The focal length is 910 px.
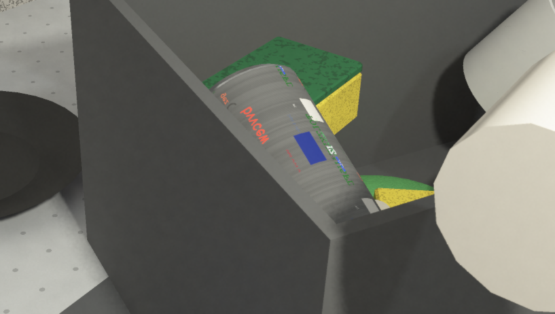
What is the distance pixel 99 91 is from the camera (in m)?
0.548

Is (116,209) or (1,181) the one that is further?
(1,181)

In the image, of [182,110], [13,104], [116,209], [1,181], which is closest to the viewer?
[182,110]

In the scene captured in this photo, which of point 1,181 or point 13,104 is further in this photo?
point 13,104

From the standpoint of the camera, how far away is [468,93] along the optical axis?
2.560 ft

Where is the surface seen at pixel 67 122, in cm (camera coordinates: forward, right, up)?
(76.9, -17.8, 3.0)

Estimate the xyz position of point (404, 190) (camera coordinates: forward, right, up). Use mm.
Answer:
(645, 90, -24)

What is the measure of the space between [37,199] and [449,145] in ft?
1.157

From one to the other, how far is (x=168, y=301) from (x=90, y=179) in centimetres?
13.2

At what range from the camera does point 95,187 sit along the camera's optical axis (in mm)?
609

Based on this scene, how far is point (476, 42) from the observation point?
2.470ft

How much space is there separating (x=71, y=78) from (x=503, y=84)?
420 mm

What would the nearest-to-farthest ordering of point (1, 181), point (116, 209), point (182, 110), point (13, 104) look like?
point (182, 110) → point (116, 209) → point (1, 181) → point (13, 104)

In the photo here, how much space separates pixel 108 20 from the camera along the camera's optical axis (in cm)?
50.1

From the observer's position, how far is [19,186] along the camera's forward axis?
712mm

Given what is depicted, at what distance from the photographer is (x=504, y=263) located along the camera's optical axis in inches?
10.67

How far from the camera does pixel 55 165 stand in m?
0.727

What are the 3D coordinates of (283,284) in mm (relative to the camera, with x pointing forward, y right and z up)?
(376, 3, -53)

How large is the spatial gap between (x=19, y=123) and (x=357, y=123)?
28.8 centimetres

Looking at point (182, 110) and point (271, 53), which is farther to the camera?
point (271, 53)

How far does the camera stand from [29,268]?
638 millimetres

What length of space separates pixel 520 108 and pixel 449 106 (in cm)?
52.6

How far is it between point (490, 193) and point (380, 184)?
452 millimetres
